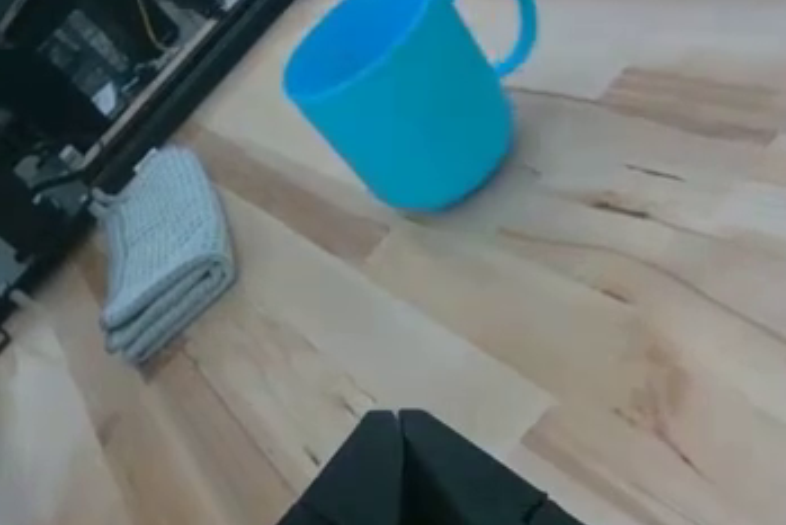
Which half of the picture (left or right) would you mask so that the part of the grey cloth at (167, 230) stays visible?
Answer:
right
Suppose I mirror this picture across its vertical axis. Would the grey cloth at (167, 230) then appear on the left or right?
Answer:
right
